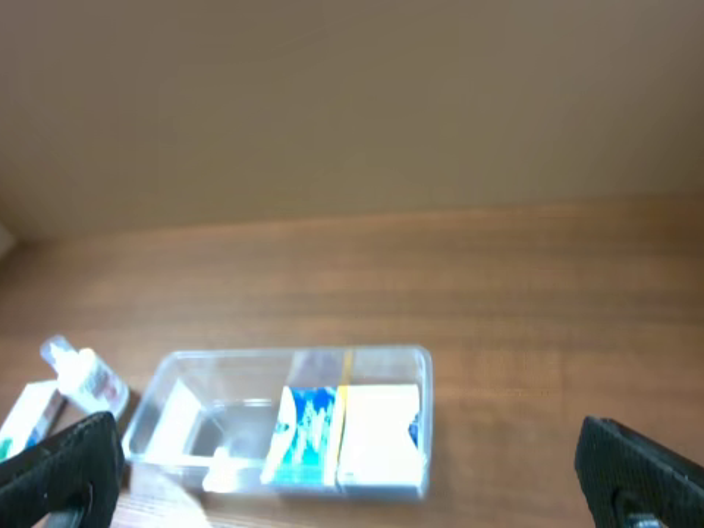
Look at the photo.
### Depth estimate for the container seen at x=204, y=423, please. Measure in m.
~0.600m

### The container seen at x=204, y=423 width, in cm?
~15.2cm

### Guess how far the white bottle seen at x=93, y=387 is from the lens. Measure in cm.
~59.6cm

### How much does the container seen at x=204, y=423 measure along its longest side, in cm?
~32.0cm

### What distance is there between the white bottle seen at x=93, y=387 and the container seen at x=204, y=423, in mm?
~147mm

